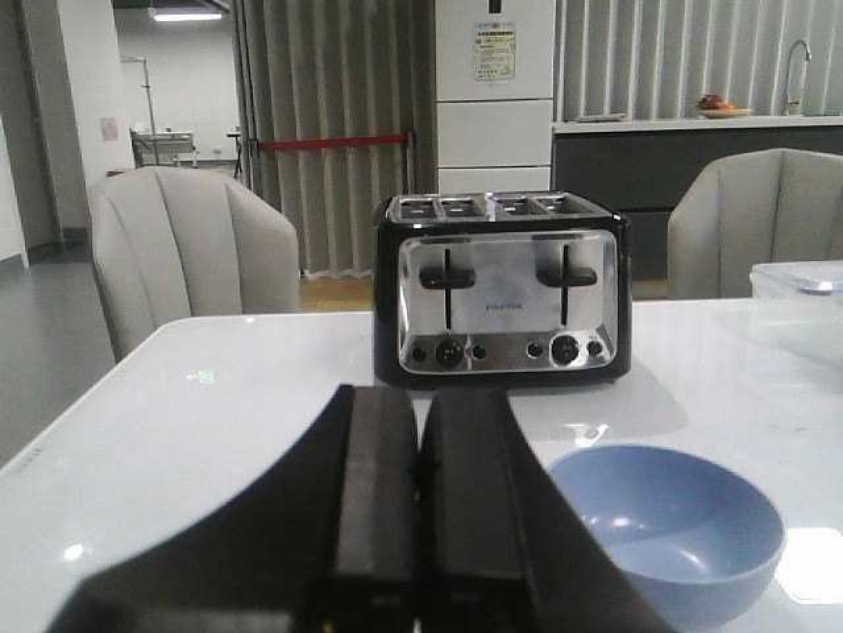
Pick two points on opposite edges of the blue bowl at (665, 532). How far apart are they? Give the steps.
True span ≈ 12.9 cm
Opposite edges: (616, 444), (754, 602)
Apparent span = sqrt((754 - 616)^2 + (602 - 444)^2) = 210 px
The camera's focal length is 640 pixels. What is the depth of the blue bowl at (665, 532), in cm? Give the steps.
Depth = focal length * true span / apparent span = 640 * 12.9 / 210 = 39.3 cm
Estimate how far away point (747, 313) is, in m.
0.884
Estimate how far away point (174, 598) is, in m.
0.060
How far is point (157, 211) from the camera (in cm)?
150.7
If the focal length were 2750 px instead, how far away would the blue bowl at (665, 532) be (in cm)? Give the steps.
Depth = focal length * true span / apparent span = 2750 * 12.9 / 210 = 168.9 cm
